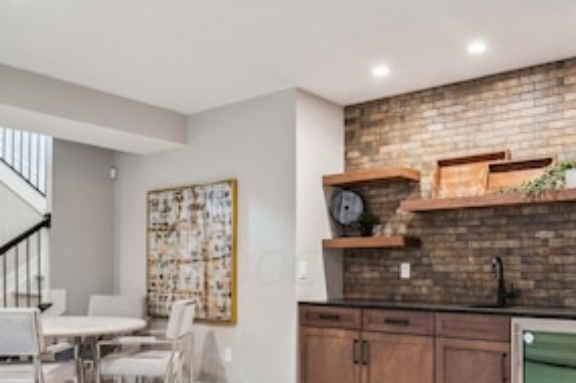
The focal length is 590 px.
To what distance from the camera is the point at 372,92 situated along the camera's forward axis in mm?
5074

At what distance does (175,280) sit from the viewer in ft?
19.2

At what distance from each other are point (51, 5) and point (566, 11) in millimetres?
2962

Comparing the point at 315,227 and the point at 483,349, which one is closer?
the point at 483,349

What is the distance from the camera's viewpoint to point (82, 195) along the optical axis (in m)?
6.58

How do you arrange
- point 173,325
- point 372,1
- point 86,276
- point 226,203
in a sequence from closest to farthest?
point 372,1, point 173,325, point 226,203, point 86,276

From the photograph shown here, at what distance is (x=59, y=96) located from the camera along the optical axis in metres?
5.01

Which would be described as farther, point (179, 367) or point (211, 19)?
point (179, 367)

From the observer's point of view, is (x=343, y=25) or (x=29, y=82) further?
(x=29, y=82)

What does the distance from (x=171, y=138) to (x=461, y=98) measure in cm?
272

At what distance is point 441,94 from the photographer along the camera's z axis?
486cm

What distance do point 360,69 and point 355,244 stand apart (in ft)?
4.48

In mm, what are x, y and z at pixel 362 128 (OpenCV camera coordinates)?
(686, -546, 5356)

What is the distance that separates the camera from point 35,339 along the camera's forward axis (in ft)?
12.3

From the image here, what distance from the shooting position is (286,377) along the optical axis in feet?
15.6

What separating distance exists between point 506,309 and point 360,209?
171cm

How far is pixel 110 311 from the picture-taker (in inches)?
225

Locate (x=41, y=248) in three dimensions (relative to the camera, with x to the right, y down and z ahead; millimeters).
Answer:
(-2682, 663, 6747)

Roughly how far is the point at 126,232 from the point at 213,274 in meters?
1.61

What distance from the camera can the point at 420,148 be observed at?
4915 mm

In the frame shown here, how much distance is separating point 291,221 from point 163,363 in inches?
59.3

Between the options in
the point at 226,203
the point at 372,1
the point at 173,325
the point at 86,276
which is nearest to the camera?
the point at 372,1

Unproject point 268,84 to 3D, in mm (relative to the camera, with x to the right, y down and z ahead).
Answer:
(-132, -847, 4958)
